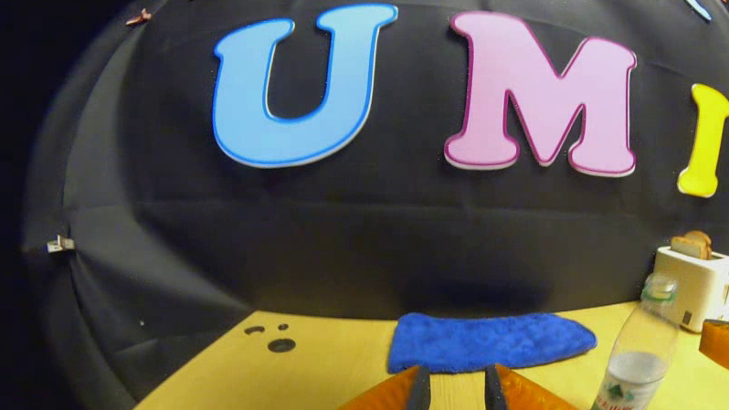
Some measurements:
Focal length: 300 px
[INFO] dist the folded blue cloth seen at 488,341 to the bottle seen at 639,357: 300 mm
[INFO] camera range to the bottle seen at 639,357: 116 mm
[INFO] lens-to-surface at 505,188 distance: 406 mm
